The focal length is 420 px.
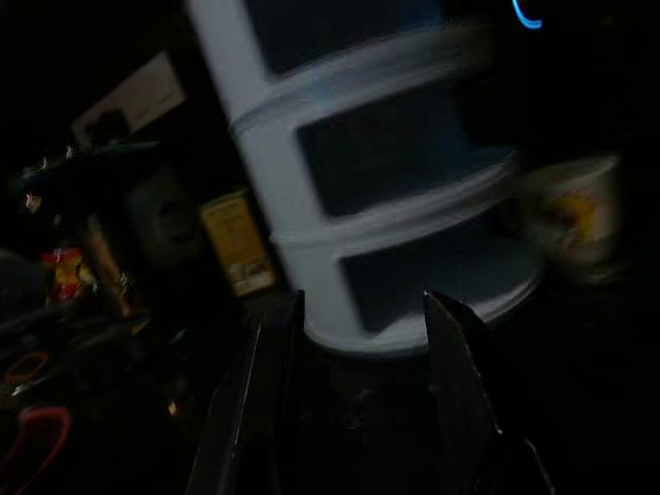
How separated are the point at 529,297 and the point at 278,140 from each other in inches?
9.72

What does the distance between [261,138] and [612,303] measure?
30.1 centimetres

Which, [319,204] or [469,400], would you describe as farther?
[319,204]

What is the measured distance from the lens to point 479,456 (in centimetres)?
6.8

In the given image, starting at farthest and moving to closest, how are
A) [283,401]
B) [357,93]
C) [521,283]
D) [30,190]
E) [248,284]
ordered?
[248,284] → [30,190] → [521,283] → [357,93] → [283,401]

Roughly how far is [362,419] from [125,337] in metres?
0.354

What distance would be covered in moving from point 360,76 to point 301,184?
0.295 ft

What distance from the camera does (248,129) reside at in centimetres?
34.6

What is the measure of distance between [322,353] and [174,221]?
0.296 metres

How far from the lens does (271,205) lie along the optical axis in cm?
37.0

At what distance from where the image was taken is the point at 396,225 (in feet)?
1.012

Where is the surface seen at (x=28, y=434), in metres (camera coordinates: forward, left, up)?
(0.399, 0.286, -0.185)

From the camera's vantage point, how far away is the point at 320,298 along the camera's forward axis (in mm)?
369

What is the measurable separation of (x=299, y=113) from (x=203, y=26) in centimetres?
12.0

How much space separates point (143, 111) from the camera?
743mm

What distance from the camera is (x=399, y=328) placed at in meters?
0.346

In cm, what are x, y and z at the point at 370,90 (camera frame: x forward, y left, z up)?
(28.5, -2.9, 10.3)

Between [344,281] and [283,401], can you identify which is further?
[344,281]

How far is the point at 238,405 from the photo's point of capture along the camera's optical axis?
0.225ft

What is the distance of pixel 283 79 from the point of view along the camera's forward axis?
0.295 metres

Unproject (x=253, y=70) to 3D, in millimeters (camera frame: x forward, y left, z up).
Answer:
(305, 55, 125)

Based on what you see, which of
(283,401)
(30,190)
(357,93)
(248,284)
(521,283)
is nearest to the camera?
(283,401)

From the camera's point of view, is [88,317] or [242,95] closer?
[242,95]
